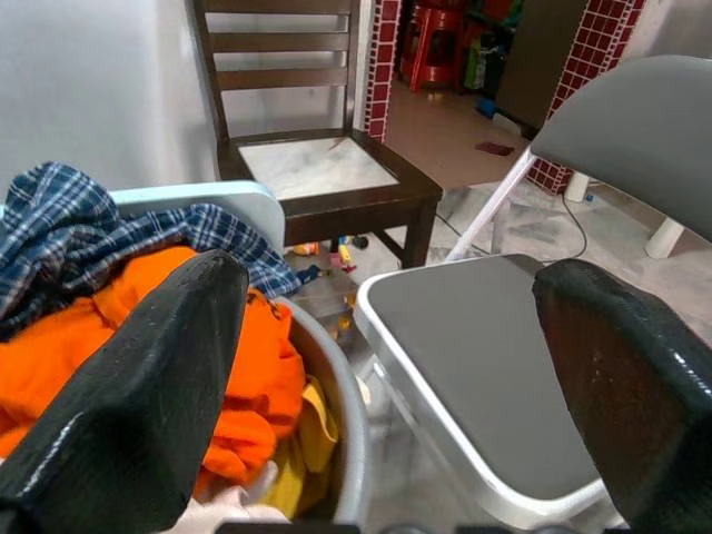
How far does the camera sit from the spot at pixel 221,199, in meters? Approx. 0.420 meters.
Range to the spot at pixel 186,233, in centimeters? Approx. 36.8 centimeters.
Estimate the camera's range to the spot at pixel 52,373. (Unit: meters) Approx. 0.225 meters.
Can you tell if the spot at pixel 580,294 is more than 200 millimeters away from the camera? No.
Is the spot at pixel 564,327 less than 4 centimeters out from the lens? No.
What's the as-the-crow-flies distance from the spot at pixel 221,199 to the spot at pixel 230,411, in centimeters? Approx. 23.0 centimeters.
